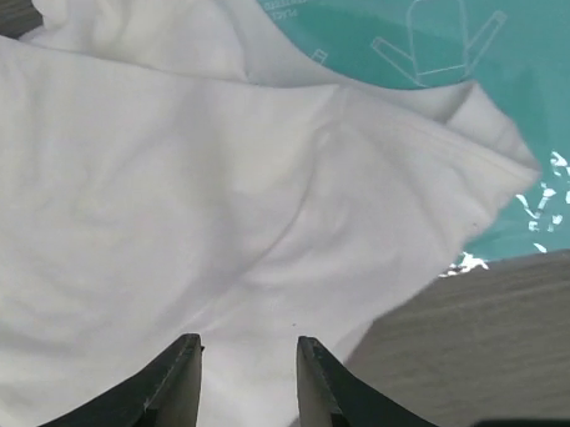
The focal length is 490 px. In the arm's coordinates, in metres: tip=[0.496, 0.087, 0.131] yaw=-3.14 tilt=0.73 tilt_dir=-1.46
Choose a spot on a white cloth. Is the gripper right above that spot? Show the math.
White cloth: at (146, 195)
Going straight down, the gripper lands at: (267, 295)
Offset right in the picture: about -0.060 m
Offset up in the picture: about 0.048 m
Picture right, in the arm's axes = (cos(yaw), sin(yaw)) = (cos(-3.14), sin(-3.14)) = (-1.000, -0.002)
Picture up, in the arm's axes = (-sin(yaw), cos(yaw)) = (0.002, -1.000)
Move = offset right * picture right + offset up * picture up = -0.060 * (-1.000, -0.002) + 0.048 * (0.002, -1.000) = (0.060, -0.048) m
Goal = tip + move = (0.496, 0.087) + (0.060, -0.048) = (0.556, 0.039) m
Length of the move = sqrt(0.060^2 + (-0.048)^2) = 0.077 m
Lined up (within 0.02 m)? 0.077 >= 0.02, so no
